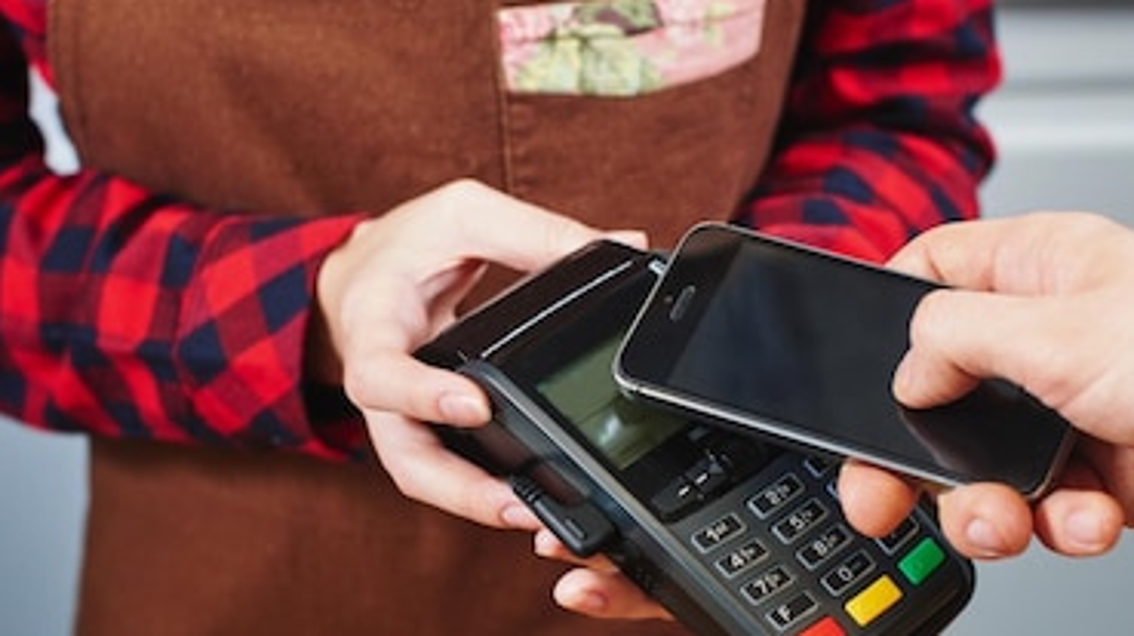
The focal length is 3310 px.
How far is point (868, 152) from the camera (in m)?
1.020
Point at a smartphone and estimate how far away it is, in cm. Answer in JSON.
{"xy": [822, 364], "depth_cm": 87.3}
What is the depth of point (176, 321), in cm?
97.0
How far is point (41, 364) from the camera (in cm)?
99.6
